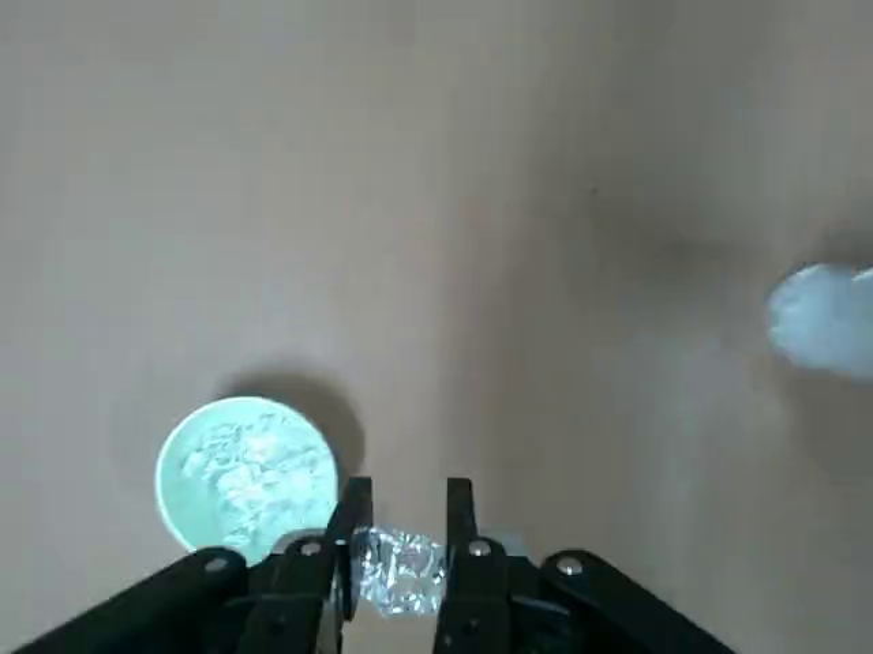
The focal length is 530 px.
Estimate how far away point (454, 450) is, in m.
0.457
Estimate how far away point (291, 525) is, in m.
0.432
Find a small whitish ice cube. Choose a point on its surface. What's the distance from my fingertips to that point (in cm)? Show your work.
Where the fingertips would meet: pixel (410, 506), depth ~ 15.6 cm
Small whitish ice cube: pixel (397, 568), depth ~ 16.4 cm
Forward = object depth - fingertip depth = 16.4 - 15.6 = 0.8 cm
Right of the fingertips ~ -0.5 cm
Down from the fingertips ~ 2.2 cm
Distance = sqrt(forward**2 + right**2 + down**2) = sqrt(0.8**2 + (-0.5)**2 + 2.2**2) = 2.4 cm
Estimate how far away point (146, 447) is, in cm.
44.5
